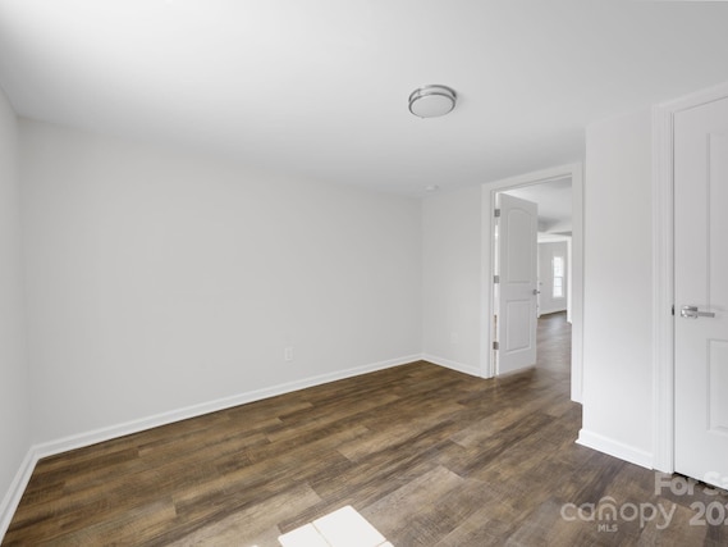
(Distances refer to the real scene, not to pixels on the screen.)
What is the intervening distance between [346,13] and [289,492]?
2353 mm

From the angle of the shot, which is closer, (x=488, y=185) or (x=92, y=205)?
(x=92, y=205)

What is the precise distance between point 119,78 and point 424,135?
6.13ft

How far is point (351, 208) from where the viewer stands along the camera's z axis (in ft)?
12.8

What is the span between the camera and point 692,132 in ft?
6.02

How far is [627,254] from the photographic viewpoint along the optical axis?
2070 mm

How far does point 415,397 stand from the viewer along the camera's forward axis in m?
3.22

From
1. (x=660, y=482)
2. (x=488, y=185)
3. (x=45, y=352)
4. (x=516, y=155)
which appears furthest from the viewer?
(x=488, y=185)

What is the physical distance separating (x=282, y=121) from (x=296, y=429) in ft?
7.49

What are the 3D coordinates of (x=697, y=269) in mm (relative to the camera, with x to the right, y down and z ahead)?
(1922, -23, 1813)

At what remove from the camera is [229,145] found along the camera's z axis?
2709mm

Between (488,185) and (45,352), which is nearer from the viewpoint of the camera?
(45,352)

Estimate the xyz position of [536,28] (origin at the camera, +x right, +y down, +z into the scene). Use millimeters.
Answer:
(737, -1038, 1369)

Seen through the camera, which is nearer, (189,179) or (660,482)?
(660,482)

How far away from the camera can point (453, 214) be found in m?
4.16

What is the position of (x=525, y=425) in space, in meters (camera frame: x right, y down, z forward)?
(1.29, 1.22, 2.58)

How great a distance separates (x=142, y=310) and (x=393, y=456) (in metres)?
2.21

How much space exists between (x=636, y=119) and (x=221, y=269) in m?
3.32

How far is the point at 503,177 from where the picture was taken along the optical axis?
3522 millimetres

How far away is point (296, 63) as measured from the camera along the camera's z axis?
1.65 metres

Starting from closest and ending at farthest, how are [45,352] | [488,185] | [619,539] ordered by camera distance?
[619,539]
[45,352]
[488,185]

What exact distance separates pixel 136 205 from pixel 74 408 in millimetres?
1517

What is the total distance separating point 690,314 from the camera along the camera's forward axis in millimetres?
1830
